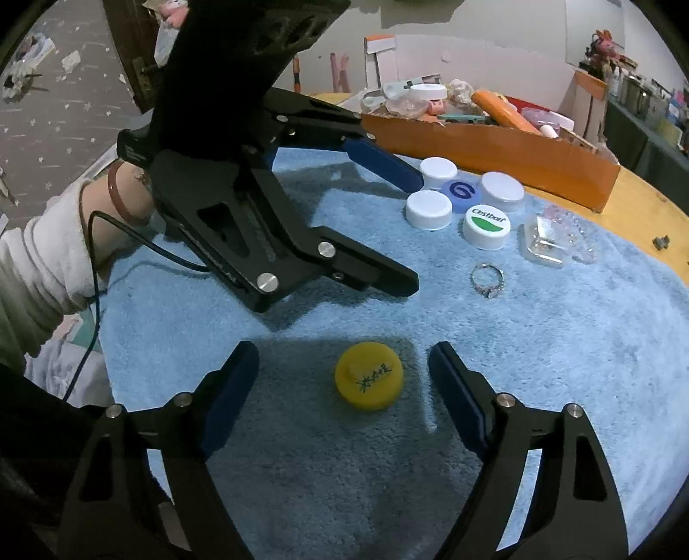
**Width of the yellow cap please.**
30 mm.

**Compute the norm of the vector from the yellow cap at pixel (369, 381) to the blue towel at pixel (560, 366).**
99 mm.

